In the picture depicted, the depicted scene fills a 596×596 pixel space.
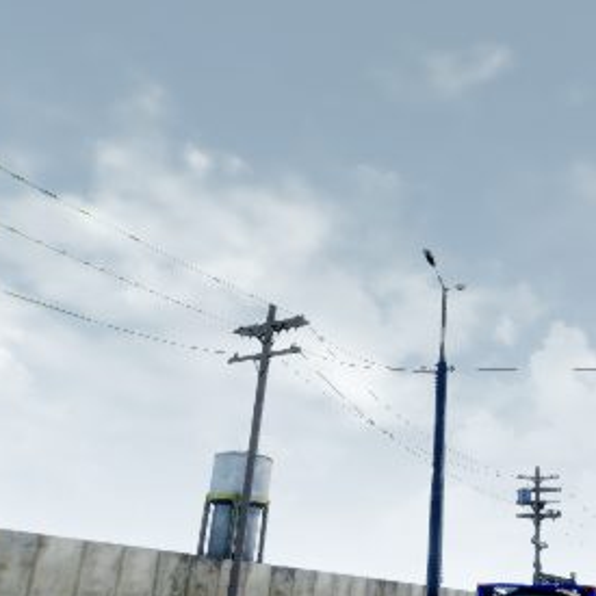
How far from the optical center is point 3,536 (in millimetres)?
17027

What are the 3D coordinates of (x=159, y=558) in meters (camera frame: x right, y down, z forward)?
(-3.72, 7.38, 20.15)

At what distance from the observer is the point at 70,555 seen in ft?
59.6

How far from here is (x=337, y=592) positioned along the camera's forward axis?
1026 inches

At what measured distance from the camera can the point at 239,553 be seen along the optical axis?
1646cm

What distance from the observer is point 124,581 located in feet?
62.9

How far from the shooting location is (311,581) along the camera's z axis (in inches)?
985

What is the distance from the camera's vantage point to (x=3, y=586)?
55.1 ft

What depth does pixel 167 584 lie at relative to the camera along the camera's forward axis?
20.2m

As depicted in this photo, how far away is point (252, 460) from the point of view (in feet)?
57.0
